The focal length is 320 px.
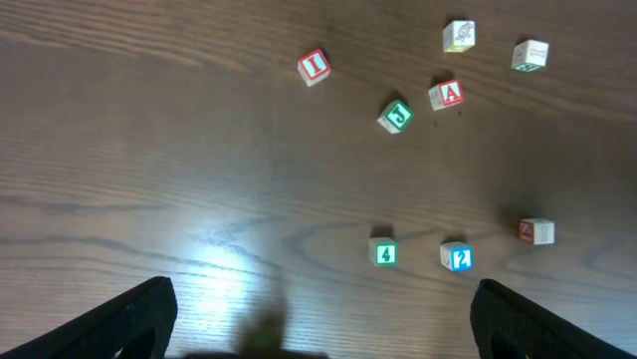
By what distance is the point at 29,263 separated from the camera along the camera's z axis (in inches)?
15.67

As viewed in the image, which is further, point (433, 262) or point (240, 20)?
point (433, 262)

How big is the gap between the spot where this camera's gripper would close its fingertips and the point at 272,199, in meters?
0.34

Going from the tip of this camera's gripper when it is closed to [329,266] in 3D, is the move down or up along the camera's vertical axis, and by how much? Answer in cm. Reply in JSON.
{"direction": "down", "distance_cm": 8.4}

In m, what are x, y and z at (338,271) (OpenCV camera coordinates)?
(0.025, 0.125, 0.441)

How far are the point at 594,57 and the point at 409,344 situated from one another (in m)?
0.49

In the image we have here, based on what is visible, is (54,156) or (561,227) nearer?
(54,156)

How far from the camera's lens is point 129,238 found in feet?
1.34

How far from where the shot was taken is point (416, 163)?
446 mm

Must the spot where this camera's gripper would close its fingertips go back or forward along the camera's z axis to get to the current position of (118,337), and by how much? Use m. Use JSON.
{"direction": "back", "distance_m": 0.025}

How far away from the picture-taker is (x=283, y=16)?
0.42m

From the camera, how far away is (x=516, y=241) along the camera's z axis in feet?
1.54

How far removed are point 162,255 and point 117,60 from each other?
9.89 inches

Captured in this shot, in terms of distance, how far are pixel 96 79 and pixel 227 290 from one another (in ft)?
1.03

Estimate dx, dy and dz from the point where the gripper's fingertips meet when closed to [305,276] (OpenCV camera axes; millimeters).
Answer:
(-20, 97, 342)

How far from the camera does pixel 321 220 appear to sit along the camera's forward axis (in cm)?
43.6

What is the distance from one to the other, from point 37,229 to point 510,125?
2.100 ft

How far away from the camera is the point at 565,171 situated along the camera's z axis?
471 millimetres

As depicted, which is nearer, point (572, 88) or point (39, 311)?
point (39, 311)

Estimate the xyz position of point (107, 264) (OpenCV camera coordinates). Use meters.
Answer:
(-0.271, 0.108, 0.408)

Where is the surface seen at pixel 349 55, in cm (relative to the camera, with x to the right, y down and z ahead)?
(3.9, -16.5, 42.8)

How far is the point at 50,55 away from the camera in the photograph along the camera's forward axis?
0.39 metres

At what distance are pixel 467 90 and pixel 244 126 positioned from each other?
0.31m

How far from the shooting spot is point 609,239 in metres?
0.48

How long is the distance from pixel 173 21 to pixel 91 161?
20.3 centimetres
